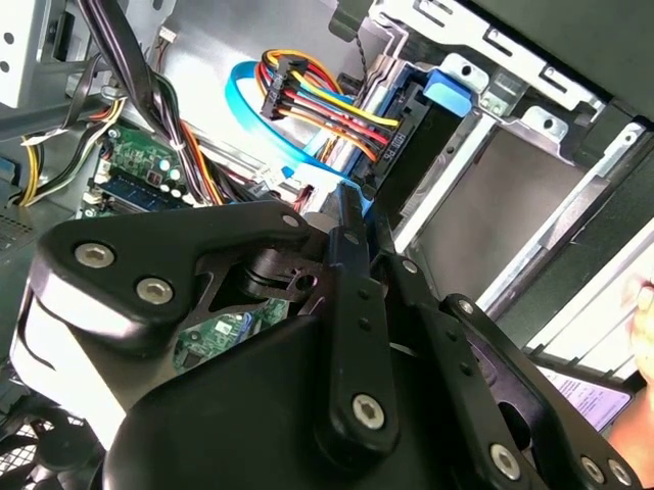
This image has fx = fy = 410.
How far does the spot at [472, 143] lie from the point of view of this shot (m)? Reply in plain English.

Somewhere near 0.153 m.

How far from the spot at [494, 156] is the spot at [472, 143] (m)? Reply in plain English.

Just about 0.128 m.

Can you tell how far the spot at [494, 156] is from the camera (m)? Reply in plain English.

Approximately 0.266 m.

Measure how far the spot at [95, 362] and the spot at [197, 111] are from each other. Measure in m. Reply in plain English.

About 0.274 m.

